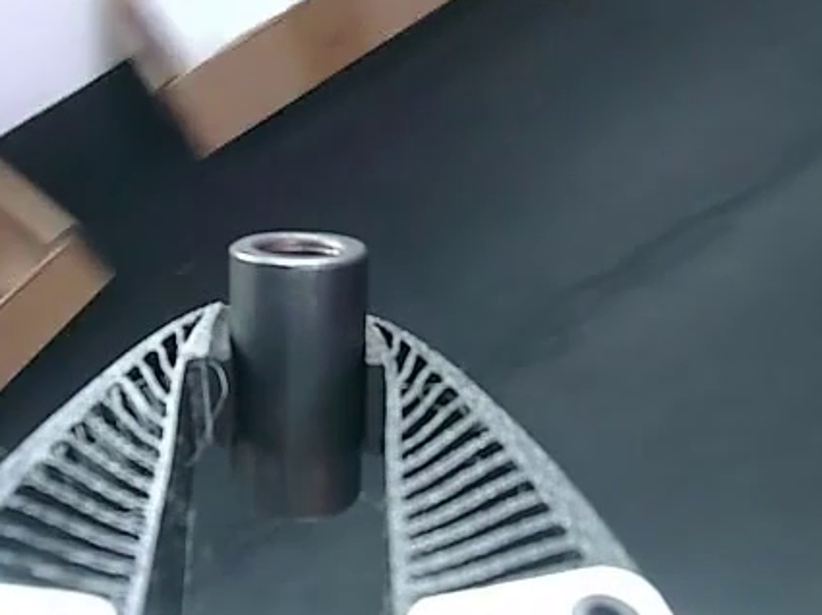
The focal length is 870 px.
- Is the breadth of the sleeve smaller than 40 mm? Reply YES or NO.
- YES.
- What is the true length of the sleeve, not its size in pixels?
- 40 mm.
